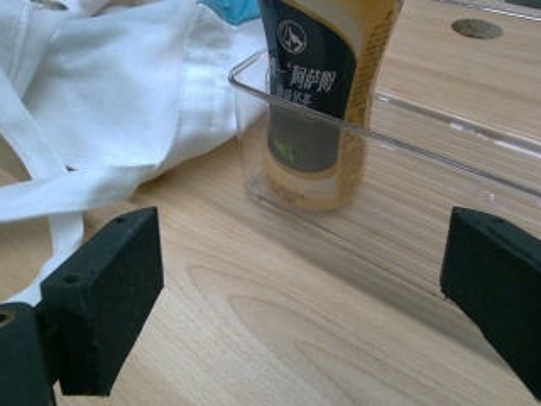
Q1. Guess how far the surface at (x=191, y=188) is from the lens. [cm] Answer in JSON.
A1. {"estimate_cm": 23.4}

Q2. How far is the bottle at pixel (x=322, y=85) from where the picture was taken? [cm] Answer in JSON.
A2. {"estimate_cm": 15.9}

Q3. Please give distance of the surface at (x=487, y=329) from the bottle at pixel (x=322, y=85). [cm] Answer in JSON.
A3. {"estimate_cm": 11.4}

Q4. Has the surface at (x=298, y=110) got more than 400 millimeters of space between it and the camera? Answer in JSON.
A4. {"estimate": false}

